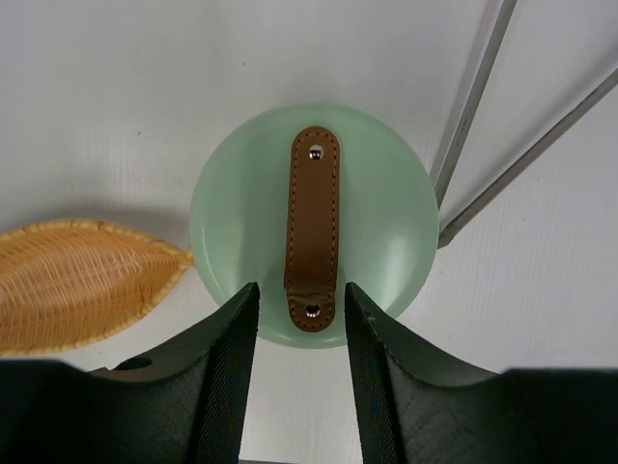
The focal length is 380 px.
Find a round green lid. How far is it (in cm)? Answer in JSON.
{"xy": [238, 203], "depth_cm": 15.6}
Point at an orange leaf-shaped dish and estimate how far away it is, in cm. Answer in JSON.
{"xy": [80, 279], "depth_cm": 32.4}
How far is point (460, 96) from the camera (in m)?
0.297
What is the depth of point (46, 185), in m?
0.312
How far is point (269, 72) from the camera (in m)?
0.293
